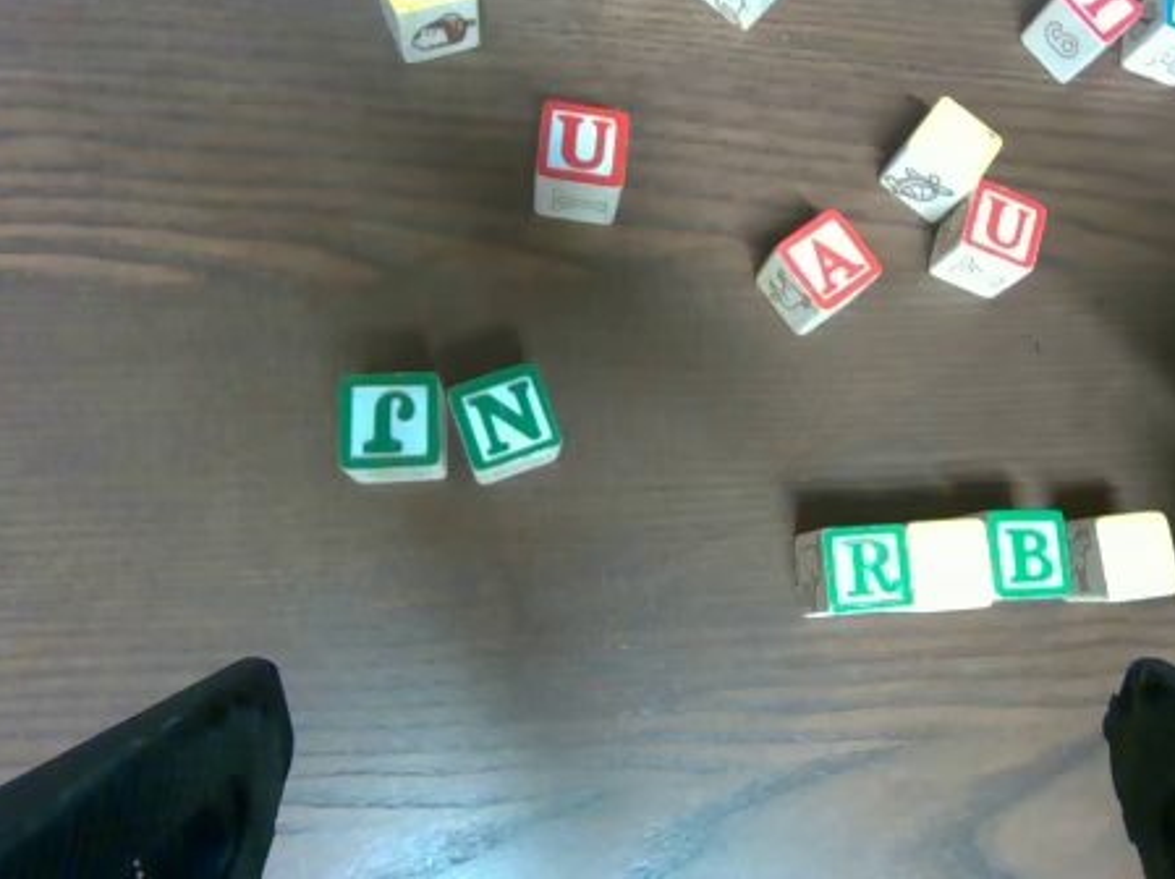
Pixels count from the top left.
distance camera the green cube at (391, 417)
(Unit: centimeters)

Roughly 26.1 centimeters from the viewpoint.

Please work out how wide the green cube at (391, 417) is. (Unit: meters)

My estimate is 0.030 meters.

